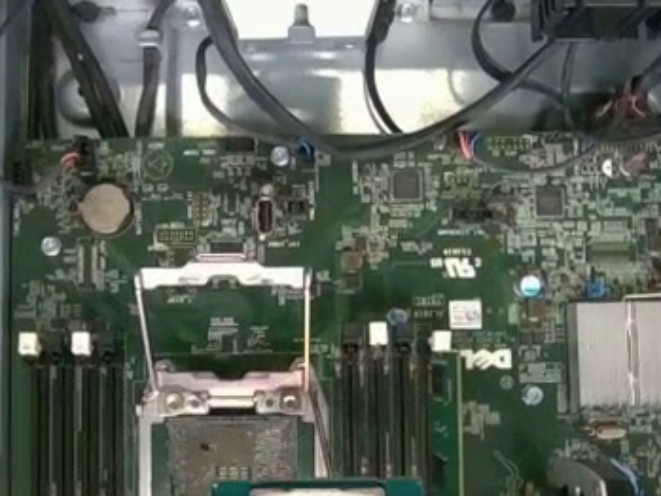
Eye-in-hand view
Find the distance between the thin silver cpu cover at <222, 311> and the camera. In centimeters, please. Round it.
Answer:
That's 30 centimeters.
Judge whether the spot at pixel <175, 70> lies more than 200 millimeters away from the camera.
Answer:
Yes
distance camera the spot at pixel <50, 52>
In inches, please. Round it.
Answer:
About 13 inches.
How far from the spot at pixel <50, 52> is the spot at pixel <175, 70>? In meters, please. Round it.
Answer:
Estimated: 0.06 meters.
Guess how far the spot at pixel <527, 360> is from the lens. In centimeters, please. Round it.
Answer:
It's roughly 31 centimeters from the lens.
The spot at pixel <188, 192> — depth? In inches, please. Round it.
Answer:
Roughly 12 inches.
